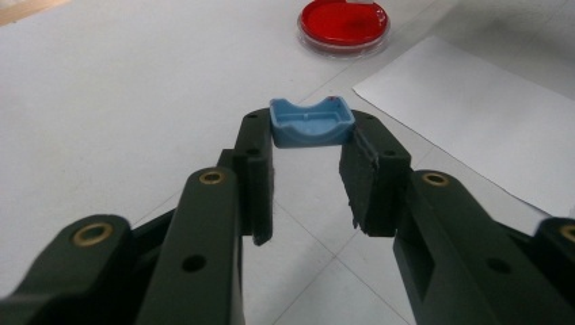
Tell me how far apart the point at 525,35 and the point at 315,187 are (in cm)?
24.3

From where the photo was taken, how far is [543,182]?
0.566 feet

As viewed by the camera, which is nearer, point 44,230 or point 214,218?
point 214,218

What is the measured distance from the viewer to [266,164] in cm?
8.2

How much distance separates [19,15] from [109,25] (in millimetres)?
139

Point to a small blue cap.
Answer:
[312,123]

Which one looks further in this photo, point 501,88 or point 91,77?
point 91,77

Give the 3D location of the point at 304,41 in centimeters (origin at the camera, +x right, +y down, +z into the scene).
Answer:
(1.5, -10.8, 26.2)

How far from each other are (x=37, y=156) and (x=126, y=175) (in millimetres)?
69

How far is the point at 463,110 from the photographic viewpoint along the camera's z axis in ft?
0.682

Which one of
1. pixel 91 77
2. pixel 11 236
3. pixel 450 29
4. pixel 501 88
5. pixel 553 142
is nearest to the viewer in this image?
pixel 11 236

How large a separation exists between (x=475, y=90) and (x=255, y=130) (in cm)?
19.8

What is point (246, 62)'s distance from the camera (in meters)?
0.248

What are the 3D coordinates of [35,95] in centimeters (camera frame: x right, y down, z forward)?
(-20.0, -5.4, 23.2)

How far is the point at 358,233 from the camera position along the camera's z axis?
159 mm

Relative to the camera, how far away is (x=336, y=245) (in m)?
0.156

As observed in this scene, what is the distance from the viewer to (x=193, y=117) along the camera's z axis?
0.700 feet

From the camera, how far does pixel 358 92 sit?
22.1 centimetres
